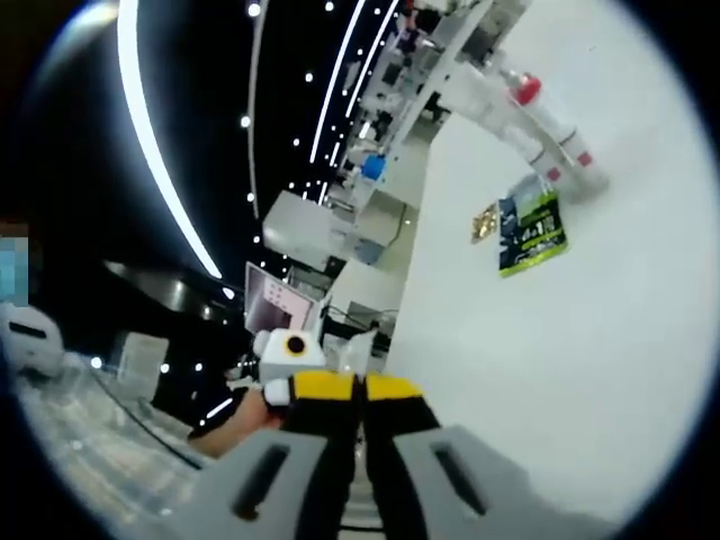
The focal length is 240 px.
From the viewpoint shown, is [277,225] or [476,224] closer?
[476,224]

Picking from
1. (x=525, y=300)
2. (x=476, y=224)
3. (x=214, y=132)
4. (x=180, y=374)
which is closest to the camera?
(x=525, y=300)

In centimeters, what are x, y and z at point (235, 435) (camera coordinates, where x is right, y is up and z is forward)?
(-16.1, -21.7, 21.4)

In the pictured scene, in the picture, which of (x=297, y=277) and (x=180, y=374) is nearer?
(x=180, y=374)

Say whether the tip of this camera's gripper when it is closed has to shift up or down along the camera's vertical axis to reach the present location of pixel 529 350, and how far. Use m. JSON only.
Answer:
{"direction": "down", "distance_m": 0.032}

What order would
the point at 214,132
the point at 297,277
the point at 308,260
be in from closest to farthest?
the point at 214,132 < the point at 308,260 < the point at 297,277

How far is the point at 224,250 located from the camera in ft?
12.643

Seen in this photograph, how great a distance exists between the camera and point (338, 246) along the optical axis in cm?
460.7

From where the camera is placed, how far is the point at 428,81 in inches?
89.20

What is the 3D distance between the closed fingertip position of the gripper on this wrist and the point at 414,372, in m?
0.314

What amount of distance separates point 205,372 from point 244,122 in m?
4.654

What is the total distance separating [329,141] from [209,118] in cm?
365.5

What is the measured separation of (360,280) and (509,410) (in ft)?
6.395

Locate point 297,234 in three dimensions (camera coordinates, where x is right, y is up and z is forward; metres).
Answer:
(-1.248, 0.660, 4.552)

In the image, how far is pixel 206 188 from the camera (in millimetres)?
2648

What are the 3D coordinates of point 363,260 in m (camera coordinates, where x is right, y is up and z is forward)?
(0.070, 0.142, 4.616)

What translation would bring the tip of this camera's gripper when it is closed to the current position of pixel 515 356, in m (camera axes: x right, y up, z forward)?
(0.160, -0.042, 0.077)

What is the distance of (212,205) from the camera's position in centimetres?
295.9

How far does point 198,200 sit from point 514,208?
136.77 inches

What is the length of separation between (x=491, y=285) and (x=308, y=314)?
490mm

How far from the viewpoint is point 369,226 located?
3797 mm

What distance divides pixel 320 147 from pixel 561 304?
19.396ft

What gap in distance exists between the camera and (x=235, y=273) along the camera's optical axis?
4612mm

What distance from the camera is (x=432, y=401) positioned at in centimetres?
30.7

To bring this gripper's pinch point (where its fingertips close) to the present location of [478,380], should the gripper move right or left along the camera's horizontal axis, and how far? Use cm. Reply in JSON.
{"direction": "right", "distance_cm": 13.6}

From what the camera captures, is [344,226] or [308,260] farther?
[308,260]

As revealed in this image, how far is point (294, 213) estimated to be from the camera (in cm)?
467.5
